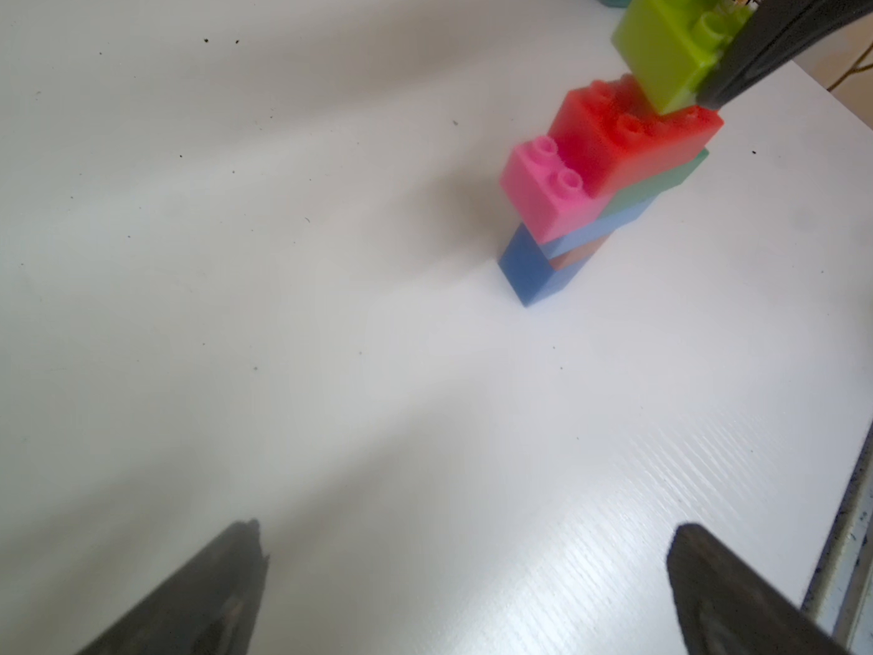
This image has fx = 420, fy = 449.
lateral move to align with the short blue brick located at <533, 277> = right: 0.035m
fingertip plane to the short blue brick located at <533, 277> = 0.143m
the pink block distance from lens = 0.162m
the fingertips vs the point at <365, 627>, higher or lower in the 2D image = higher
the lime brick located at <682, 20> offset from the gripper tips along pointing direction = 0.091m
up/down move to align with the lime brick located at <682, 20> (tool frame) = up: 0.104m
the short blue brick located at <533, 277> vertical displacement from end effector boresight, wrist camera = up: 0.001m
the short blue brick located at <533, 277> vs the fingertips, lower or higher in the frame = higher
